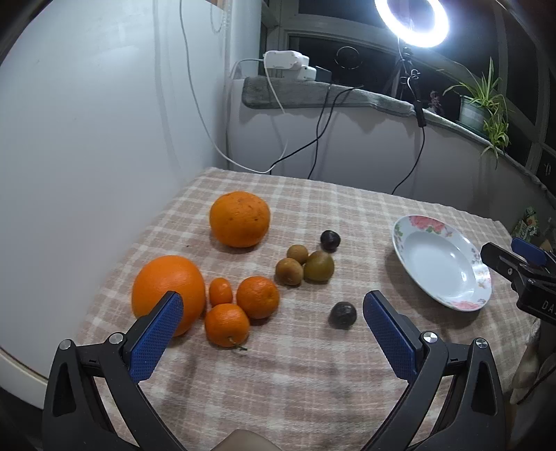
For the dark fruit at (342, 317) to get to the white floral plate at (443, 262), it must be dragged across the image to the right.
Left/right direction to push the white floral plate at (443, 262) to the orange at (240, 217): left.
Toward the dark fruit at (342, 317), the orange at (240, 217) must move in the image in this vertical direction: down.
